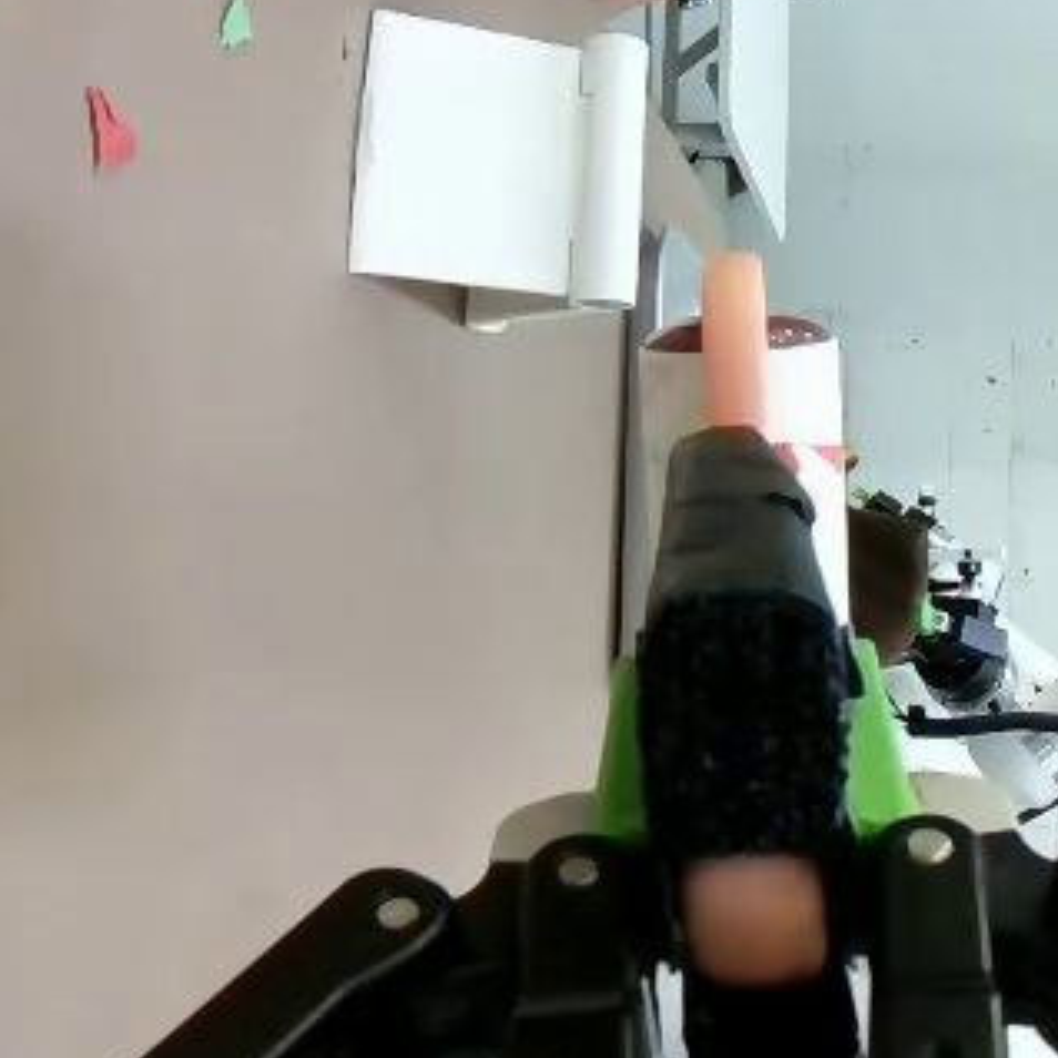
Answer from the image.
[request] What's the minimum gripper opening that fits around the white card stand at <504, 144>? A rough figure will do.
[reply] 11 cm.
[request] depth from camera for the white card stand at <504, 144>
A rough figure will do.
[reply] 45 cm.
